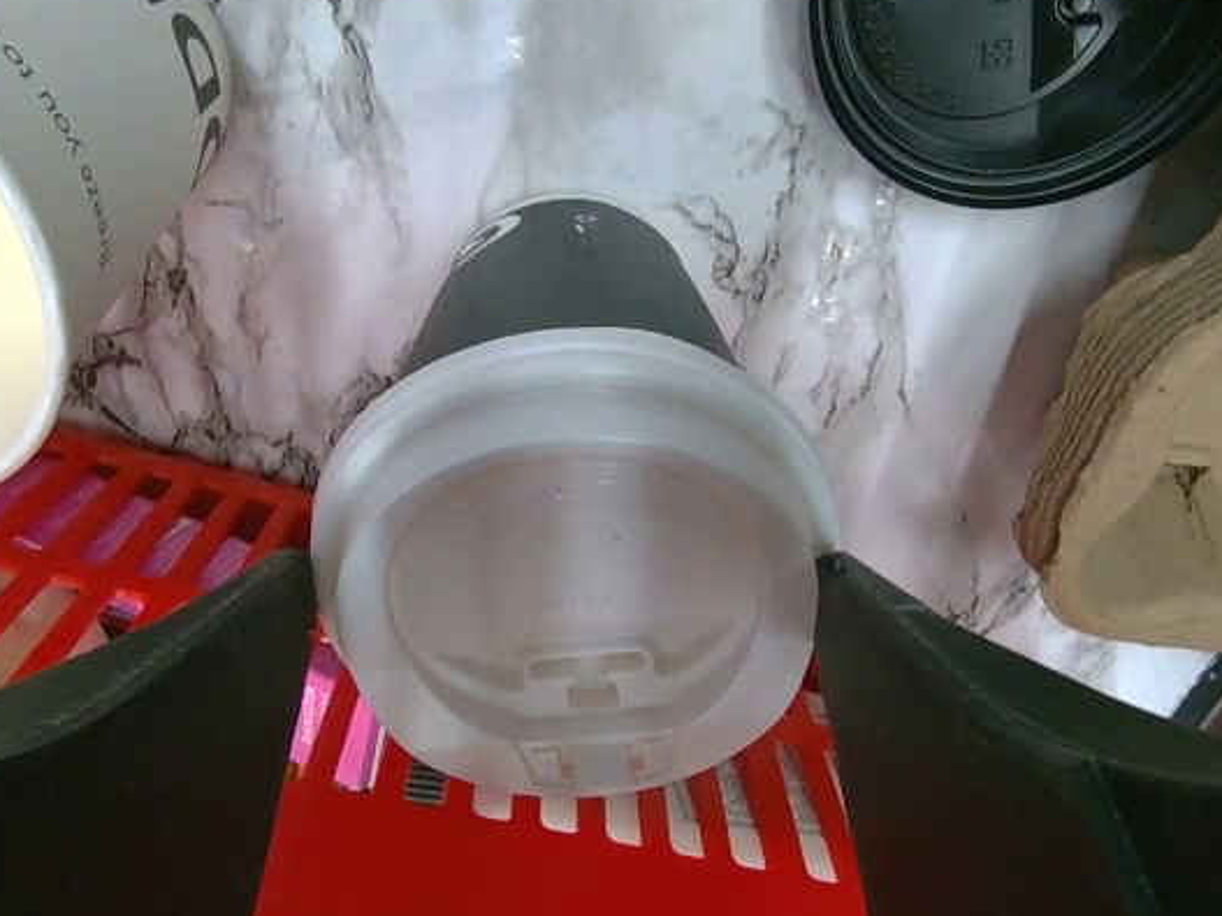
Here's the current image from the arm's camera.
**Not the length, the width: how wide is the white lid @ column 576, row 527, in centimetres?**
~7.6 cm

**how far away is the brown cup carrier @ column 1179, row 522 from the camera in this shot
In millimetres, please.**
~237 mm

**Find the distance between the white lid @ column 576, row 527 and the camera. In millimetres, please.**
~132 mm

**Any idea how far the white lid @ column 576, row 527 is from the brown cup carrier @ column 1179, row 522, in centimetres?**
~18.8 cm

